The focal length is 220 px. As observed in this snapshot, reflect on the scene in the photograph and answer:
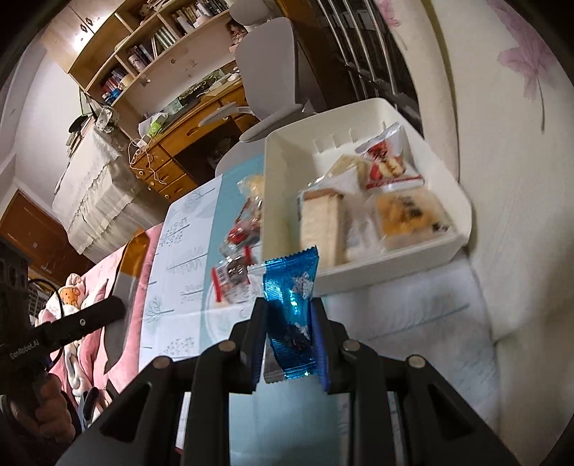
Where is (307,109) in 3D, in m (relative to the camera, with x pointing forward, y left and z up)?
(0.693, -0.070, 0.501)

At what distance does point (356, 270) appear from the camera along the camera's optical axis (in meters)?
0.211

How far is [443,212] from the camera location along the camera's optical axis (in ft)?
0.718

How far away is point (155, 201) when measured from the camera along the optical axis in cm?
150.2

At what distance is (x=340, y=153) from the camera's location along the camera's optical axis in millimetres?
413

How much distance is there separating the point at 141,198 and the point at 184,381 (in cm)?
177.3

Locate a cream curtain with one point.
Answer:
(502, 179)

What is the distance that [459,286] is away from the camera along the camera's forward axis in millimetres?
215

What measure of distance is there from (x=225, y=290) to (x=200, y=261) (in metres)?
0.112

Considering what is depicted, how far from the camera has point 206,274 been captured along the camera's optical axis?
1.352 ft

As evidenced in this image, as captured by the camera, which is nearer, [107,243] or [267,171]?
[267,171]

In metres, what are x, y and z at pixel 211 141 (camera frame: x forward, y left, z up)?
(1.609, 0.639, 0.878)

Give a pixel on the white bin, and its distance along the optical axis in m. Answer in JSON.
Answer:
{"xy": [359, 276], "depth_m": 0.231}

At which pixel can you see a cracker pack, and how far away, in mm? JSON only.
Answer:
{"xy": [321, 222], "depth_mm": 276}

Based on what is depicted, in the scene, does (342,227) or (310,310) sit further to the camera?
(342,227)

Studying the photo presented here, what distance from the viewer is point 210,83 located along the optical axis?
46.12 inches

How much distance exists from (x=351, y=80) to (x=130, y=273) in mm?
852

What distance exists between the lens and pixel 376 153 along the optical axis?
29.7 centimetres

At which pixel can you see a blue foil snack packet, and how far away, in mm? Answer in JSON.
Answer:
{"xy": [290, 305], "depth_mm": 118}

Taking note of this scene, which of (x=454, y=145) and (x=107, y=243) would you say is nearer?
(x=454, y=145)

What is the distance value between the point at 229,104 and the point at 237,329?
117.9 centimetres
